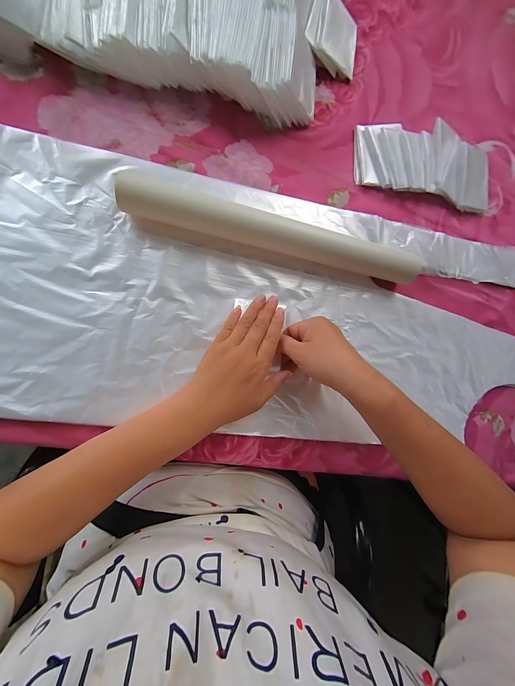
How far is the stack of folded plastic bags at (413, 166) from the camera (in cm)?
34.9
